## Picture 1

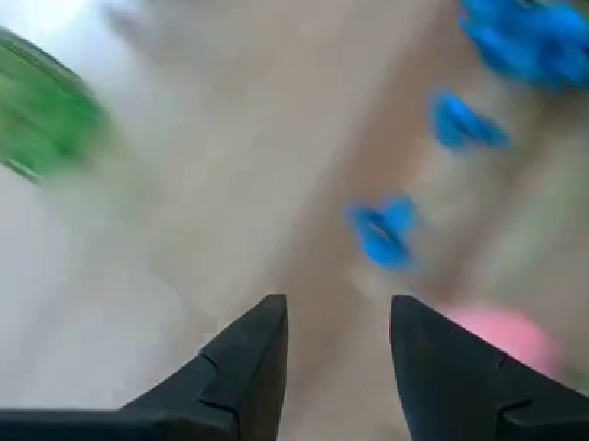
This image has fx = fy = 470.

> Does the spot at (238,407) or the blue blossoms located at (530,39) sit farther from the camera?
blue blossoms located at (530,39)
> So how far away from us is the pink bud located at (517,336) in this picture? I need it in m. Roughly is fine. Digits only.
0.19
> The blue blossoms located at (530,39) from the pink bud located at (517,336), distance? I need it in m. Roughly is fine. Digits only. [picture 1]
0.13
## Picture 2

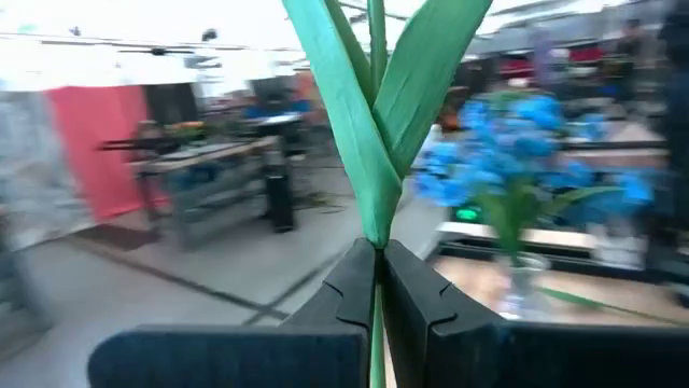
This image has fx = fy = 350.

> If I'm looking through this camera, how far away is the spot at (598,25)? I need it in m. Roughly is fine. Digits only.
2.99
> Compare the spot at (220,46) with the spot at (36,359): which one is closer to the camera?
spot at (36,359)
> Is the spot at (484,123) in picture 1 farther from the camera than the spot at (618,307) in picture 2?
No.
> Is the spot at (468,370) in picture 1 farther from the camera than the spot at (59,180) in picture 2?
No.
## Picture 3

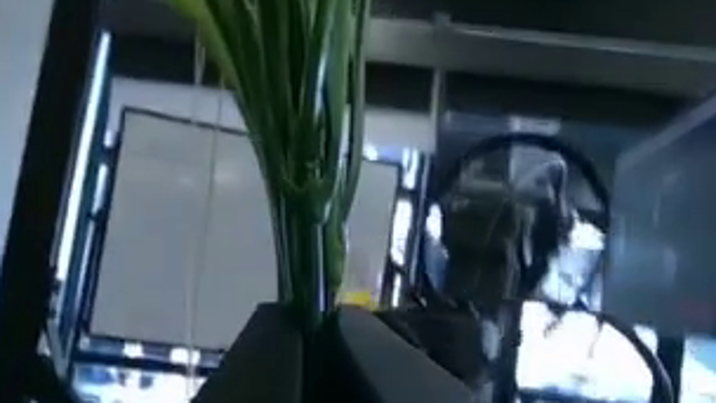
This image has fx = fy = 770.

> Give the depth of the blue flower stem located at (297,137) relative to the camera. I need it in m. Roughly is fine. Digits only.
0.11
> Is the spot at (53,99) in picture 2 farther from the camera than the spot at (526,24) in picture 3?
Yes.
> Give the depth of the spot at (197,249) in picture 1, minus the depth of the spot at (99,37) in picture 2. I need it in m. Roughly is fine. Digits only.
-3.79
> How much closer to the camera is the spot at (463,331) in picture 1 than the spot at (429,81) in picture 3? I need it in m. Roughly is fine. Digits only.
3.41
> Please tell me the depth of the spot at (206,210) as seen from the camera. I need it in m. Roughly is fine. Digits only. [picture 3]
3.36
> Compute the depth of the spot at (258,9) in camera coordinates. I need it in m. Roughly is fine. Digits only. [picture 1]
0.27
